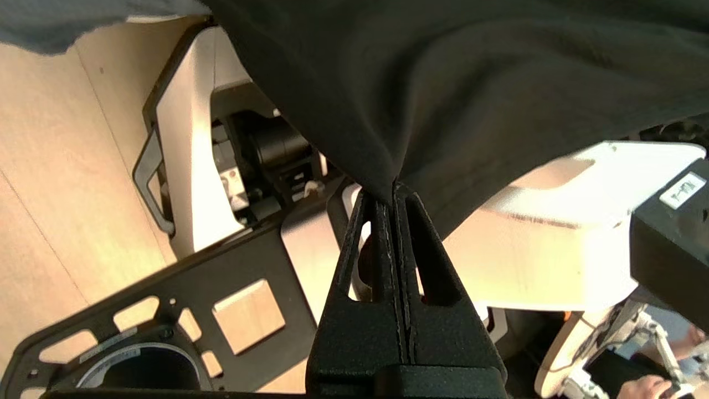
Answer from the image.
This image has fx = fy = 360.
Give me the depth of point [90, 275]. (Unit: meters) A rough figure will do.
0.87 m.

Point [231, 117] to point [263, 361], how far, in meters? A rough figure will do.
0.49 m.

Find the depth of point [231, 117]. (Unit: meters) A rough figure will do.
0.70 m.

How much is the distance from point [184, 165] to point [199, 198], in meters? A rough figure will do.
0.08 m.

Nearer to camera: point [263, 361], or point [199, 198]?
Point [263, 361].

